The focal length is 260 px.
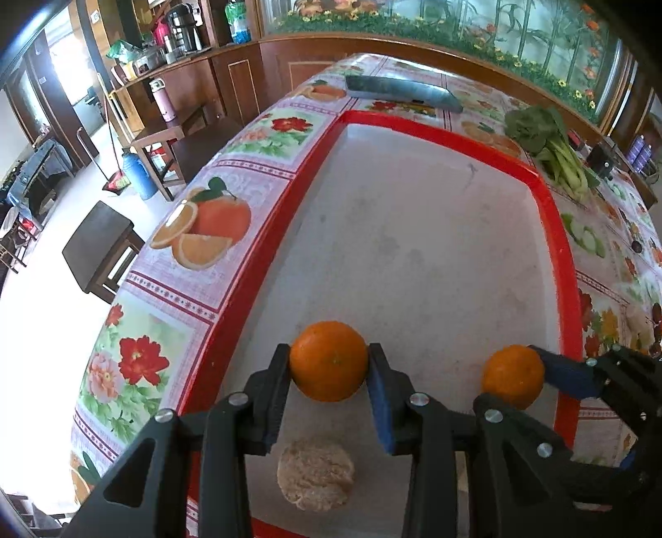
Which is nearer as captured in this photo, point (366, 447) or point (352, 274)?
point (366, 447)

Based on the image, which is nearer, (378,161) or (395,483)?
(395,483)

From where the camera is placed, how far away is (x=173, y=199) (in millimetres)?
1220

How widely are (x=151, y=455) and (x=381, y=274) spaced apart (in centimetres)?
14.2

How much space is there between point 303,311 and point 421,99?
1.026ft

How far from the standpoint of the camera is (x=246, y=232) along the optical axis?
16.1 cm

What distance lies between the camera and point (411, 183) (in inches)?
7.19

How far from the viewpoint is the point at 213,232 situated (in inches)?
6.27

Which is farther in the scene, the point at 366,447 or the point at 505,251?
the point at 505,251

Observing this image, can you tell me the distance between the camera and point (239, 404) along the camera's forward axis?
74mm

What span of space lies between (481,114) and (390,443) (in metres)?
0.416

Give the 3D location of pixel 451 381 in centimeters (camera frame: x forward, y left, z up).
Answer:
(11.9, -6.7, -5.2)

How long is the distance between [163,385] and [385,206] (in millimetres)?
187

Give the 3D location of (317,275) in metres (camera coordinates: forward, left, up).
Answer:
(0.149, 0.006, 0.006)

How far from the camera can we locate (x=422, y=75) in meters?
0.316

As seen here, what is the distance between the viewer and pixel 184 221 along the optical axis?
0.163 m

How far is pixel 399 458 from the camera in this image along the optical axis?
0.336 feet

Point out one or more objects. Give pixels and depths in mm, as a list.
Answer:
- red-rimmed tray (248, 269): 122 mm
- phone (401, 93): 255 mm
- flowered worktop (165, 289): 141 mm
